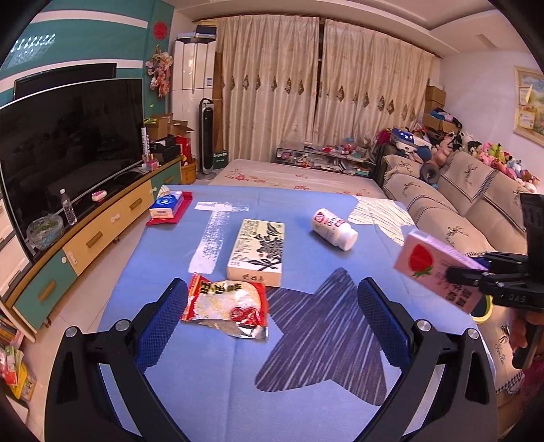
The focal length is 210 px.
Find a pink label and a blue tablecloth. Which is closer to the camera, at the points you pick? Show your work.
Pink label: at (333, 228), depth ≈ 34.6 cm
Blue tablecloth: at (306, 390), depth ≈ 16.2 cm
Compare the depths: 16.2 < 34.6
Closer to the camera: blue tablecloth
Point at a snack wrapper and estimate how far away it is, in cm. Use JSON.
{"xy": [225, 307], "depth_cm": 22.7}
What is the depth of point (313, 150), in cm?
255.6
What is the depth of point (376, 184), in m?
2.222
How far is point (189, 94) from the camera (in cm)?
198.3
